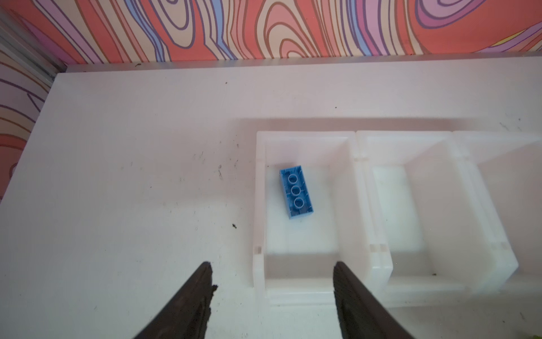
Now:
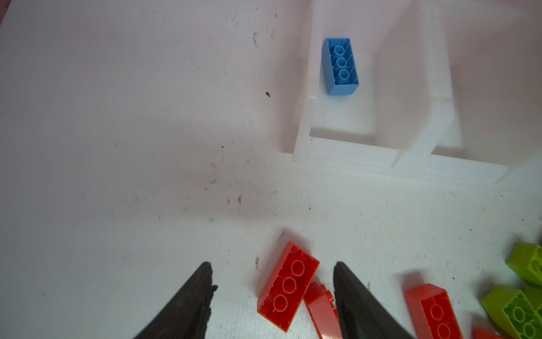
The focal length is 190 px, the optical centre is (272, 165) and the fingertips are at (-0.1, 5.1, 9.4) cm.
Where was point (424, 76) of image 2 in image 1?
[362, 220]
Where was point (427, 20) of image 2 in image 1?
[357, 164]
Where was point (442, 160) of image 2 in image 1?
[398, 289]
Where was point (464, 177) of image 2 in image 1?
[426, 300]
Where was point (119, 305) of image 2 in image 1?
out of view
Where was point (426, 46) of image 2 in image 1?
[359, 189]
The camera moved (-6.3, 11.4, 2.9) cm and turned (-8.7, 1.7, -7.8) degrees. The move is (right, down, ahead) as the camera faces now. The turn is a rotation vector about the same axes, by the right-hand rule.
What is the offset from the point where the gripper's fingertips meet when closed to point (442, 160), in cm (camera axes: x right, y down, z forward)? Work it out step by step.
In image 1: (398, 289)
Lens distortion: small, but non-square pixels can throw off triangulation
Estimated depth ≈ 19.3 cm
Right of the camera = (x - centre x) * depth / focal length = (442 - 272) * 19.3 / 190 = 17.3 cm
Down from the camera = (y - centre y) * depth / focal length = (160 - 165) * 19.3 / 190 = -0.5 cm
From the fingertips = (right, down, depth) - fingertips = (17.3, -0.5, 19.3) - (-0.1, 5.1, 9.4) = (17.4, -5.6, 9.9) cm
Would closing now pinch that exact spot? no
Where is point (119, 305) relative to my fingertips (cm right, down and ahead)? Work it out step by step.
In image 1: out of view, so can't triangulate
Estimated depth ≈ 18.0 cm
Right of the camera ≈ -14.6 cm
Down from the camera ≈ 12.4 cm
From the fingertips = (right, down, depth) - fingertips = (-14.6, 12.4, 18.0) - (-0.1, 5.1, 9.4) = (-14.5, 7.3, 8.6) cm
Would closing now pinch that exact spot? no
